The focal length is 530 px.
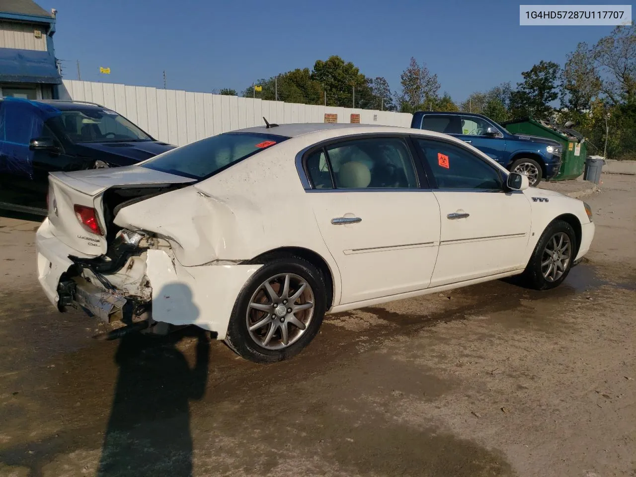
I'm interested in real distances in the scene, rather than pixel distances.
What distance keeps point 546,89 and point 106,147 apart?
34525 millimetres

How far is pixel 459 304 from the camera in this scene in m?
5.25

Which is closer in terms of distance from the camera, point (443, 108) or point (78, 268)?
point (78, 268)

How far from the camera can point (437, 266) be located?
4.45m

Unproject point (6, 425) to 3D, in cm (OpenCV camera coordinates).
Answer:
(-172, 103, 295)

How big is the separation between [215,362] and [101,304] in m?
0.90

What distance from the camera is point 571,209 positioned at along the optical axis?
555cm

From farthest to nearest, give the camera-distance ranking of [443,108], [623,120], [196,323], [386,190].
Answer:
1. [443,108]
2. [623,120]
3. [386,190]
4. [196,323]

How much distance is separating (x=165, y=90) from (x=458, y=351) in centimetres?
1310

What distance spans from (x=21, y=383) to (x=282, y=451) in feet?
6.04

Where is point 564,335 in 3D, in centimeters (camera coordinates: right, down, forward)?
(207, 81, 448)

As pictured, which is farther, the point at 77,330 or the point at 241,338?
the point at 77,330

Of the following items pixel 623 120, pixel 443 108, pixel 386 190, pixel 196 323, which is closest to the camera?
pixel 196 323

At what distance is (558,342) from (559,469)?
72.3 inches

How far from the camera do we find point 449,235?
443 centimetres

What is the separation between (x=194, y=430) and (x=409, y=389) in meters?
1.39

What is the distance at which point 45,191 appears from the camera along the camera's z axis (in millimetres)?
7094

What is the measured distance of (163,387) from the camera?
342cm

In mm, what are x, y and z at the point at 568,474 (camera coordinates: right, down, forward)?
(1238, 1169, 2645)

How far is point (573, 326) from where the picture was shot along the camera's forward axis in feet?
15.4

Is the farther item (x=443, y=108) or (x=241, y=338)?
(x=443, y=108)

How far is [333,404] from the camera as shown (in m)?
3.27

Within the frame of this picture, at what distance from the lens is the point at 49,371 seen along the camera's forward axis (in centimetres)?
360
